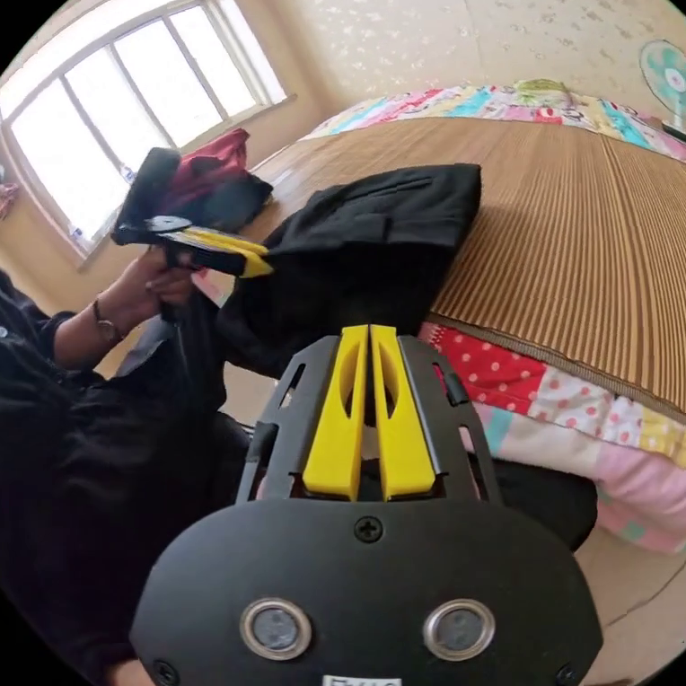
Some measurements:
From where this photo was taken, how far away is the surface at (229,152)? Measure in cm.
About 51.6 cm.
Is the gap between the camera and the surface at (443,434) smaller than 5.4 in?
Yes.
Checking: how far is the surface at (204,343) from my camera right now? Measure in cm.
About 49.5 cm.
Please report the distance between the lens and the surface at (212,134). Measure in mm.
About 1260 mm.
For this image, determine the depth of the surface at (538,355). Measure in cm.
About 18.2 cm.
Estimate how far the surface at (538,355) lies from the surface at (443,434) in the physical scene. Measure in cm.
About 18.3 cm.
